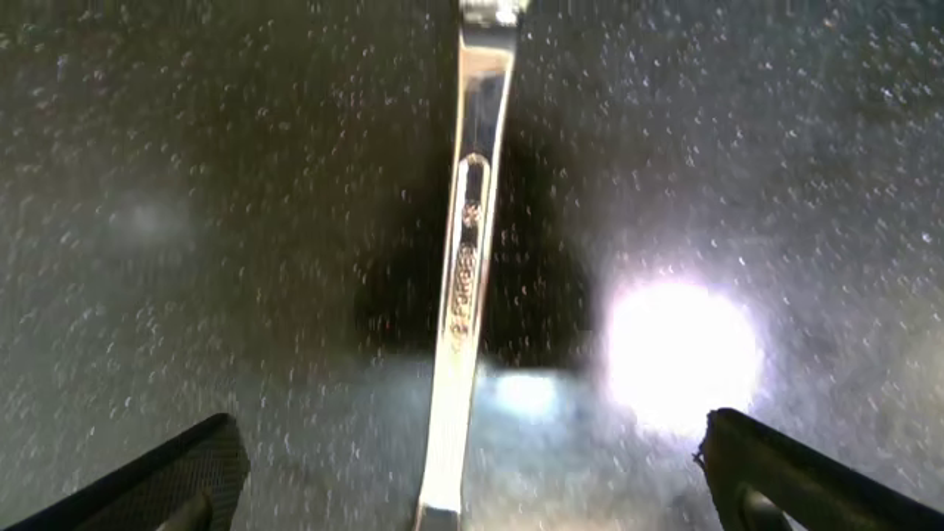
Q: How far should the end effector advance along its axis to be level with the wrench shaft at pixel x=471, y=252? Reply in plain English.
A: Close to 0.056 meters.
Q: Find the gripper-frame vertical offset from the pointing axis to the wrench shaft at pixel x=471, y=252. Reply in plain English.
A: That's 0.016 meters up, gripper frame.
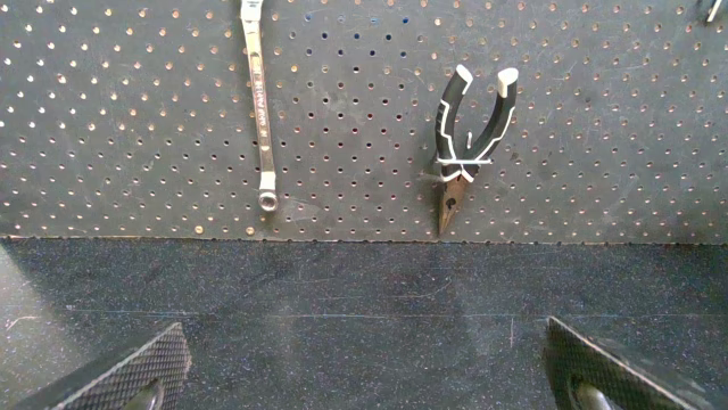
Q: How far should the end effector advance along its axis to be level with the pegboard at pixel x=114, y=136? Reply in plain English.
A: Close to 0.237 meters.
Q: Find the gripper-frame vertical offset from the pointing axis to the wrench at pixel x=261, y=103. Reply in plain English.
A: That's 0.014 meters up, gripper frame.
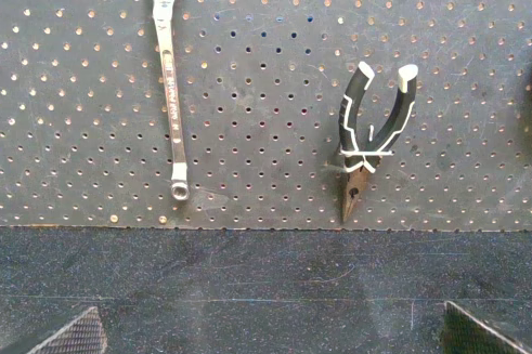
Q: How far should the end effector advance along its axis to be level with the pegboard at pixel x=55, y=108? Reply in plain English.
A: Close to 0.239 meters.
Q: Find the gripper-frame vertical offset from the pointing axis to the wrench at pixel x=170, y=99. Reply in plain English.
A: That's 0.013 meters up, gripper frame.
